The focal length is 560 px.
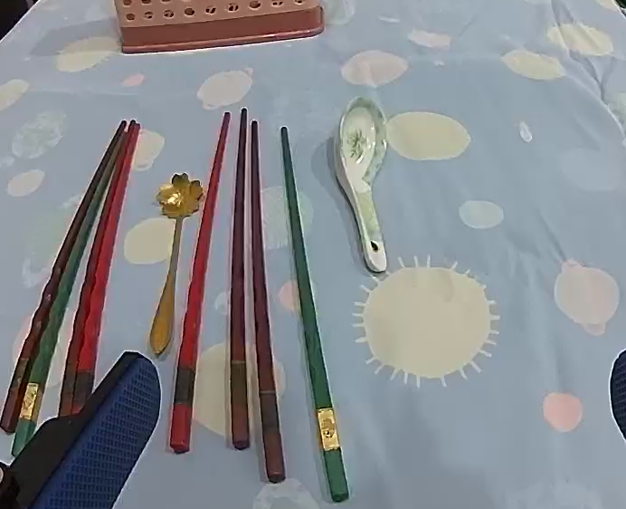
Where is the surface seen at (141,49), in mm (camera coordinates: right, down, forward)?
(-157, -177, 460)

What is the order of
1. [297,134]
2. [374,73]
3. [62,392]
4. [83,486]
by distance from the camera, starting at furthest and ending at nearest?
[374,73]
[297,134]
[62,392]
[83,486]

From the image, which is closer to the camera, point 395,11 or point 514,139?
point 514,139

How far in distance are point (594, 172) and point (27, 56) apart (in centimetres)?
51.5

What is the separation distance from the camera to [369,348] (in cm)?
25.3

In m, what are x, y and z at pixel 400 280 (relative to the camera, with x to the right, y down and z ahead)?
(0.043, 0.013, 0.275)

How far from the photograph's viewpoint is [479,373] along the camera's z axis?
23.7cm

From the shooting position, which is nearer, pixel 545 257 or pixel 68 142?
pixel 545 257

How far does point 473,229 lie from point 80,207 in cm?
23.7

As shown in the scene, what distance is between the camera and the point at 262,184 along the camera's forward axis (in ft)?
1.086

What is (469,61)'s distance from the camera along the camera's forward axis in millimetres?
399

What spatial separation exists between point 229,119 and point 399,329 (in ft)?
0.657

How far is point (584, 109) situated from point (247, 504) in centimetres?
32.7

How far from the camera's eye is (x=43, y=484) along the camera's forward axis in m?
0.074

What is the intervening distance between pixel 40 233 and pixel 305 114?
7.57 inches

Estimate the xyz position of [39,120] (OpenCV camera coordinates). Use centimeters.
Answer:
(-22.5, -10.2, 40.7)

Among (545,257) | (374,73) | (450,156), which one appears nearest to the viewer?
(545,257)

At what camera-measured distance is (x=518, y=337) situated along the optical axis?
0.807ft

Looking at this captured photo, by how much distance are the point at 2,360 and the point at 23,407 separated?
3.9 centimetres

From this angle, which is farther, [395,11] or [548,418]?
[395,11]

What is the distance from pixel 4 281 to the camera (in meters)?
0.301

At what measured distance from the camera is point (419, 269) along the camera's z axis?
0.911ft

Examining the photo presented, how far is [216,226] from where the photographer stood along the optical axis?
1.023 feet
